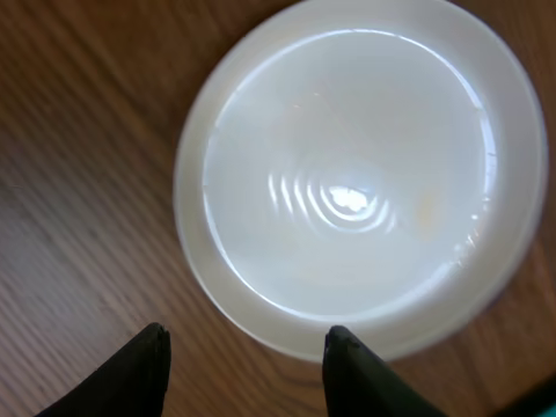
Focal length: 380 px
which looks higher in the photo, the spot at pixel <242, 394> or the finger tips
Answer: The finger tips
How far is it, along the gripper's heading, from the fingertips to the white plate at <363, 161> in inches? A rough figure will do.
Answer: 5
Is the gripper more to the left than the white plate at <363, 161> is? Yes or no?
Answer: Yes
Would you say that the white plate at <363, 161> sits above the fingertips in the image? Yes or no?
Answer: Yes
